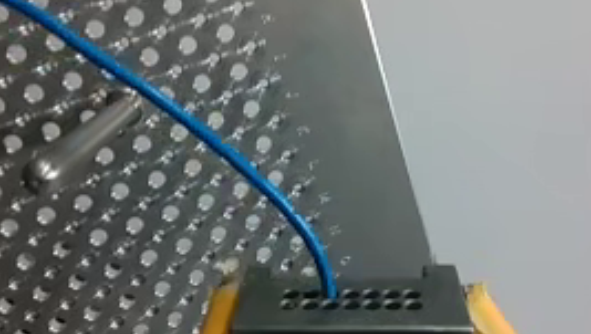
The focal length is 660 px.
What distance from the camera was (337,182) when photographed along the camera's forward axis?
370mm

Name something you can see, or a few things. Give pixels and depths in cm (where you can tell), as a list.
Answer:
- upright post (78, 155): 22.7 cm
- black connector block (350, 306): 11.7 cm
- blue cable (200, 136)

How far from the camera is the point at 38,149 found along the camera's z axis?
13.92 inches

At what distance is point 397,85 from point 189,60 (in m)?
0.12

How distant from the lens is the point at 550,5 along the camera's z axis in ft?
1.27

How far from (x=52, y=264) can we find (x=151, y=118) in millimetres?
97

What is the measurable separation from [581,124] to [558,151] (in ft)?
0.07

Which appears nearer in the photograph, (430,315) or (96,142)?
(430,315)

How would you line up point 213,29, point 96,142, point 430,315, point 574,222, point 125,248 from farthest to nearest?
point 574,222 → point 125,248 → point 213,29 → point 96,142 → point 430,315

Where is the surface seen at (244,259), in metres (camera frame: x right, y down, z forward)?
(-0.029, 0.053, 0.376)

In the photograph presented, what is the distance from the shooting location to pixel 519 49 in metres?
0.39

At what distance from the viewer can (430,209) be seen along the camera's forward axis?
384mm

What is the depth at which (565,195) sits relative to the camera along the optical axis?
39.1 cm

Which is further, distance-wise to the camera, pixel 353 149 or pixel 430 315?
pixel 353 149

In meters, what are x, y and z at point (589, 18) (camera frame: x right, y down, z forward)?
(0.174, -0.087, 0.392)

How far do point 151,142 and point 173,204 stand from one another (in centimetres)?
3.5

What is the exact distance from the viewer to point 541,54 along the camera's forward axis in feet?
1.28

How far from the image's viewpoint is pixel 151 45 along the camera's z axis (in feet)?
1.14
